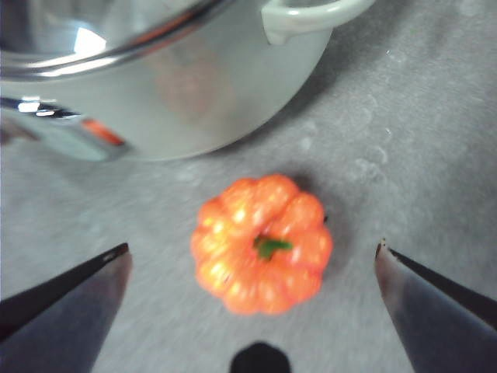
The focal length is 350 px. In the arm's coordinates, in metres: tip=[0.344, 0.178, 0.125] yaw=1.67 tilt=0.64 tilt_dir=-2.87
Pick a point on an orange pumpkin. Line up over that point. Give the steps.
Orange pumpkin: at (262, 245)
Going straight down, the gripper lands at: (267, 260)
Error right in the picture ≈ -0.002 m
Error up in the picture ≈ 0.007 m
Picture right, in the arm's axes = (cos(yaw), sin(yaw)) = (cos(1.67), sin(1.67)) = (-0.099, 0.995)
Picture up, in the arm's axes = (-sin(yaw), cos(yaw)) = (-0.995, -0.099)
Move = error right · picture right + error up · picture up = -0.002 · (-0.099, 0.995) + 0.007 · (-0.995, -0.099) = (-0.007, -0.003) m
New position = tip + move = (0.344, 0.178) + (-0.007, -0.003) = (0.337, 0.175) m
Distance to move = √((-0.007)² + (-0.003)²) = 0.008 m
Lined up before the move (within 0.02 m)? 0.008 < 0.02, so yes
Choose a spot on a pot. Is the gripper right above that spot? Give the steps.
Pot: at (135, 79)
Going straight down, the gripper lands at: (267, 260)
Error right in the picture ≈ -0.047 m
Error up in the picture ≈ 0.068 m
Picture right, in the arm's axes = (cos(yaw), sin(yaw)) = (cos(1.67), sin(1.67)) = (-0.099, 0.995)
Picture up, in the arm's axes = (-sin(yaw), cos(yaw)) = (-0.995, -0.099)
Move = error right · picture right + error up · picture up = -0.047 · (-0.099, 0.995) + 0.068 · (-0.995, -0.099) = (-0.063, -0.053) m
New position = tip + move = (0.344, 0.178) + (-0.063, -0.053) = (0.281, 0.125) m
Distance to move = √((-0.063)² + (-0.053)²) = 0.082 m
Lined up (within 0.02 m)? 0.082 ≥ 0.02, so no
